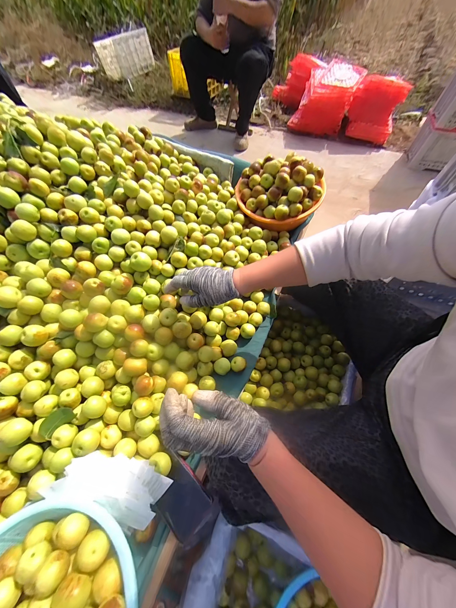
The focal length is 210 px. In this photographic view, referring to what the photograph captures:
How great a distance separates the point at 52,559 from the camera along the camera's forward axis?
0.899 feet

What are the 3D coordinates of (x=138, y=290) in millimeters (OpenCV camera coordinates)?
(-197, -28, 469)

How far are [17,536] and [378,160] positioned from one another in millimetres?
2442

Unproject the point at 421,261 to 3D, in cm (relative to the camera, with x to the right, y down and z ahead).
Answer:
(23.6, -5.1, 26.4)

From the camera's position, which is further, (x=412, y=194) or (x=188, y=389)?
(x=412, y=194)

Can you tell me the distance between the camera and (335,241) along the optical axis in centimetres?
33.0

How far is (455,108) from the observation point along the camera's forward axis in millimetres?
1303

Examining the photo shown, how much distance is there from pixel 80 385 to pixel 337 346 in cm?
66.9

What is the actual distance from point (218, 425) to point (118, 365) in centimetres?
28.5

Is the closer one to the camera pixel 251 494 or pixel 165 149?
pixel 251 494

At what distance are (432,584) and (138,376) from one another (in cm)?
43.2

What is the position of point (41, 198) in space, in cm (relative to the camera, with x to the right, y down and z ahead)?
(-41.1, -23.1, 47.1)

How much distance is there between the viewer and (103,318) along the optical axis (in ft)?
1.331

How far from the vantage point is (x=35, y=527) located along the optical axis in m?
0.328

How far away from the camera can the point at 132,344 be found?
16.02 inches

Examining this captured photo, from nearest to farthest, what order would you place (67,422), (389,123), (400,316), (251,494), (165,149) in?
(251,494) → (67,422) → (400,316) → (165,149) → (389,123)

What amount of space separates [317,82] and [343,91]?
9.40 inches

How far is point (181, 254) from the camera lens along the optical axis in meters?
0.497

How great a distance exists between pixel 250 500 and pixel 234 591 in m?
0.462

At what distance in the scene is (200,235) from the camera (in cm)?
55.4

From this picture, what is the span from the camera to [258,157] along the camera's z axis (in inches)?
72.58

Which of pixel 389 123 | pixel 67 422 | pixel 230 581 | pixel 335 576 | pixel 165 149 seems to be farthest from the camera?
pixel 389 123

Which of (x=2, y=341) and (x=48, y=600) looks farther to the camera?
(x=2, y=341)
